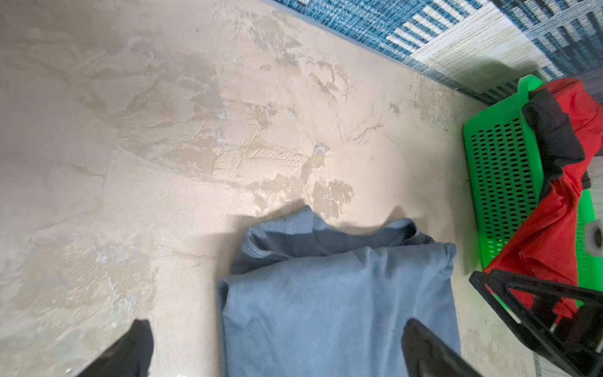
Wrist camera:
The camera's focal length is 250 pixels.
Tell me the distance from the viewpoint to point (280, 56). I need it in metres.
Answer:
Roughly 0.265 metres from the viewpoint.
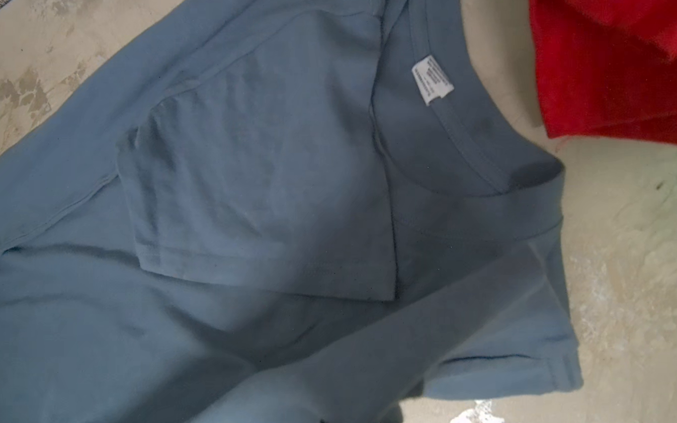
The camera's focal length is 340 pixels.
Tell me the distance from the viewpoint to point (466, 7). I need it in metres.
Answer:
Roughly 0.221 metres from the viewpoint.
